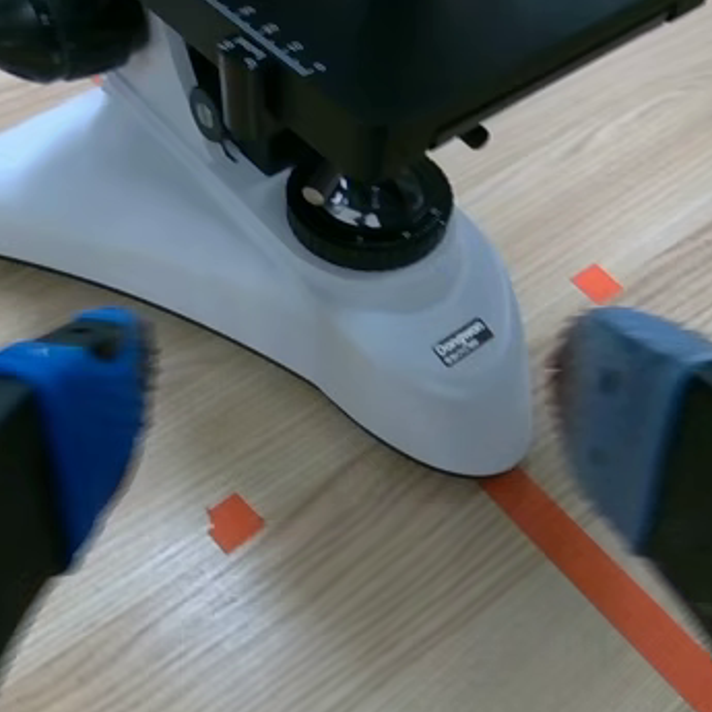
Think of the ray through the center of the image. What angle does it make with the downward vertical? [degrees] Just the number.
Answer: 36
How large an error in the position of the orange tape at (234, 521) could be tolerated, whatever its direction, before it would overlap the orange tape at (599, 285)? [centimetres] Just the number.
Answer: 19.5
